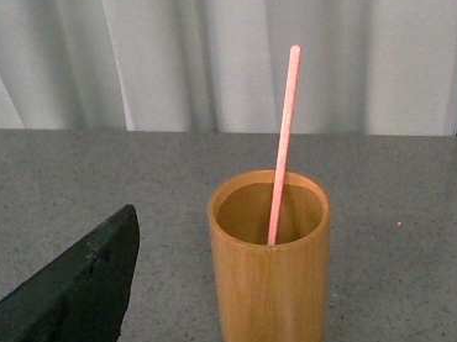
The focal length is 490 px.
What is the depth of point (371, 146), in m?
0.63
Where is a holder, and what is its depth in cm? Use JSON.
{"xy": [269, 303], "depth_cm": 31.5}
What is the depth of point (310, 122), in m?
0.66
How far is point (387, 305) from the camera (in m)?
0.41
